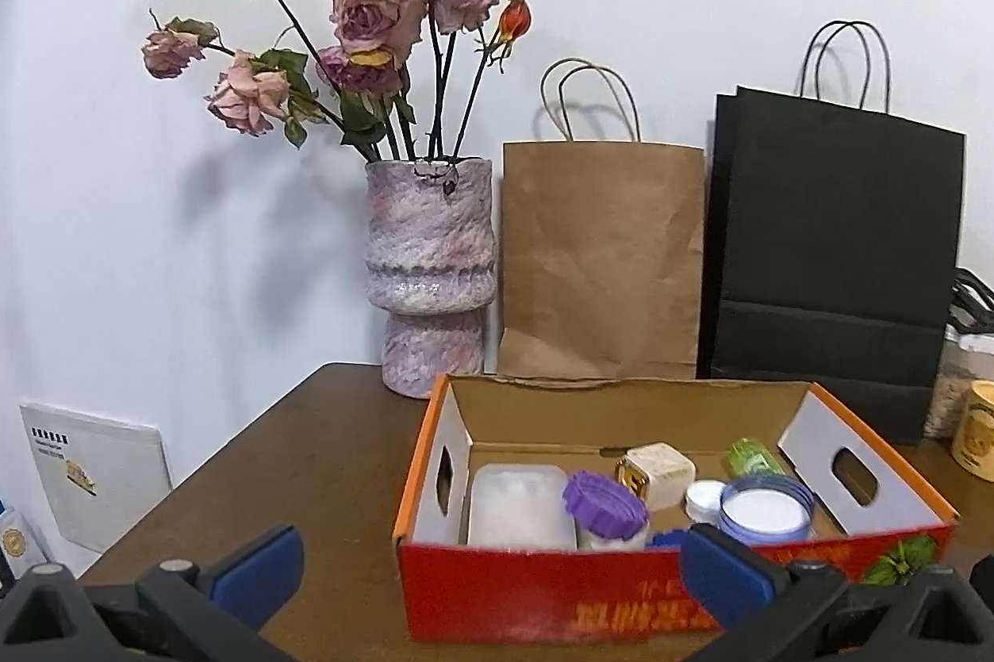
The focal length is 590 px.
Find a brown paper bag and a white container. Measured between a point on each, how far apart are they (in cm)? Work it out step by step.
Brown paper bag: pixel (600, 220), depth ≈ 56.4 cm
White container: pixel (517, 503), depth ≈ 35.7 cm
Offset in the image plane ≈ 25.1 cm
Depth offset = 56.4 − 35.7 = 20.7 cm
Total distance = √(offset in the image plane² + depth offset²) = √(25.1² + 20.7²) = 32.5 cm
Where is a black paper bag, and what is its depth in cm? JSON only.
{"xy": [834, 206], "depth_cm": 46.8}
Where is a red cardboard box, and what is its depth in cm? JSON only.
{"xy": [464, 593], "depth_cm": 28.2}
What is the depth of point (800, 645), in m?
0.074
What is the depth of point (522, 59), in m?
0.573
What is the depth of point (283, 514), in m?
0.409
